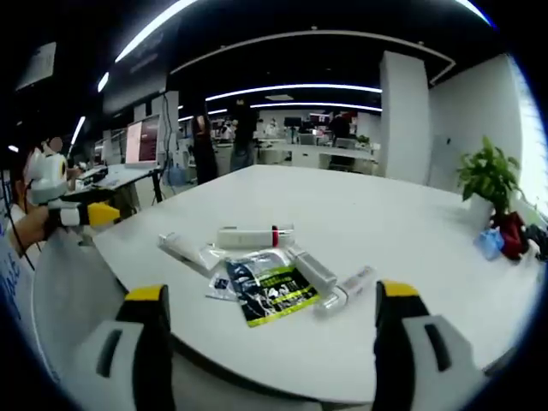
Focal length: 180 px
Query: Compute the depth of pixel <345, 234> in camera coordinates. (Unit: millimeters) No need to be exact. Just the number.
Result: 416
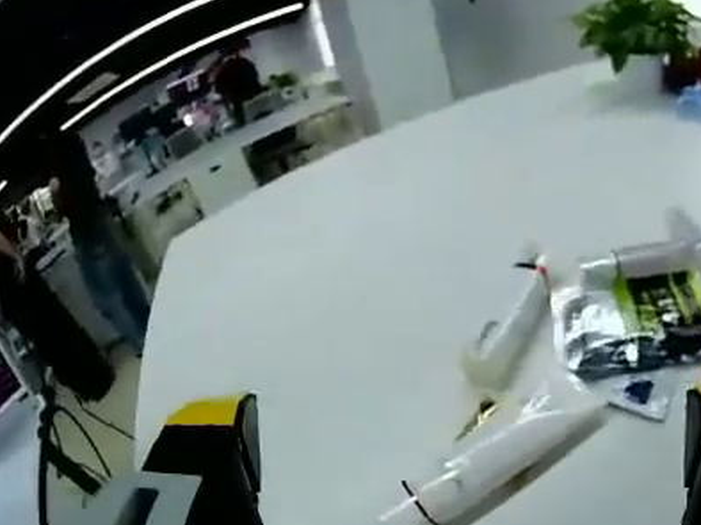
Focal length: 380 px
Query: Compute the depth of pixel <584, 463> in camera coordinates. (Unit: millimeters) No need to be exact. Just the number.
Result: 202
